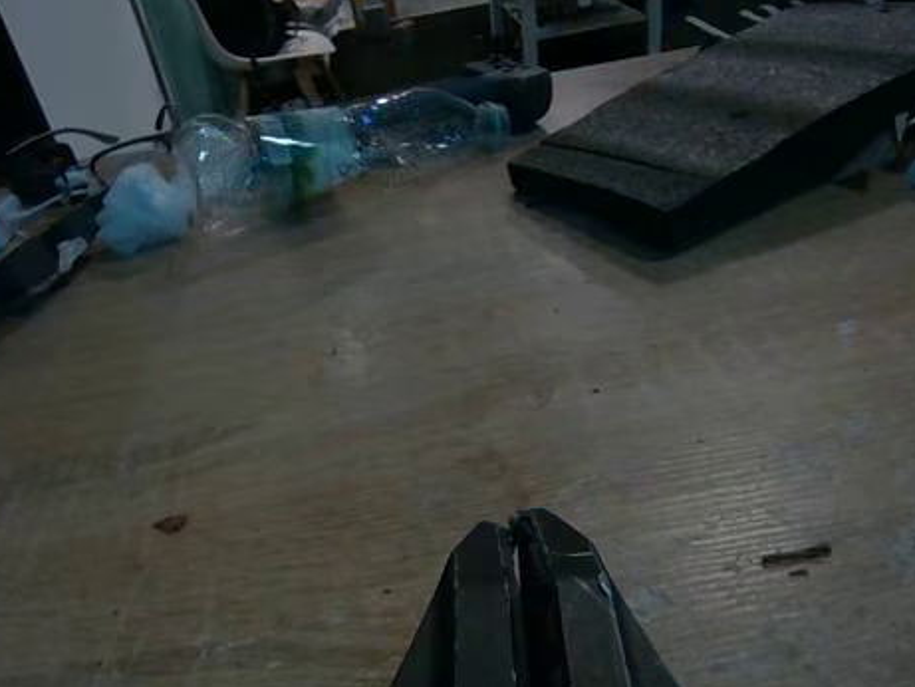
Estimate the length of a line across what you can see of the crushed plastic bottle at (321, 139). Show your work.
True size ≈ 17.3 cm
Opposite edges: (196, 179), (459, 97)
Apparent size = √((459 - 196)² + (179 - 97)²) = 275 px
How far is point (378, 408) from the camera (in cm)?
30.4
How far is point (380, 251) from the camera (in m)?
0.428
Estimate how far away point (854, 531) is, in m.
0.221
